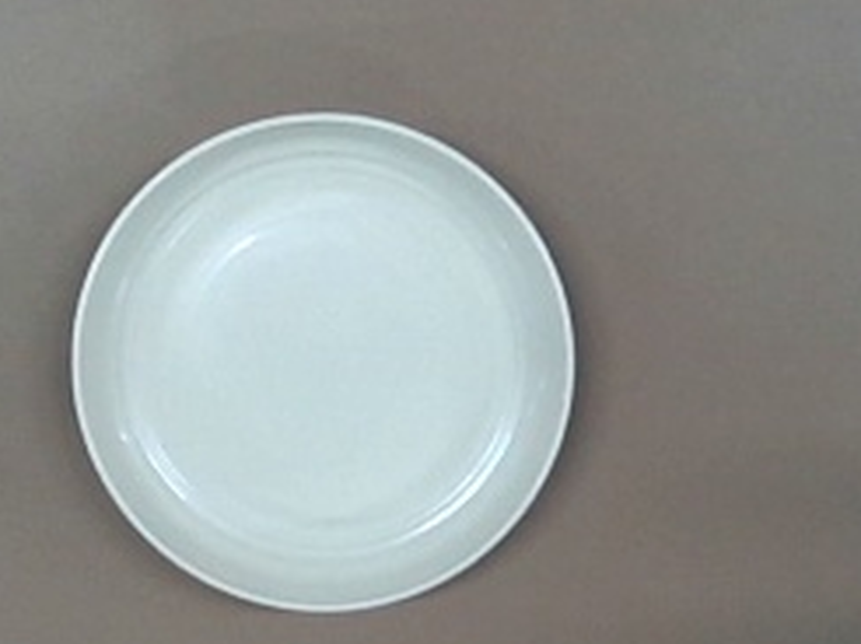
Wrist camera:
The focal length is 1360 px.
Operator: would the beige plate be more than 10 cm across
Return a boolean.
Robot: true
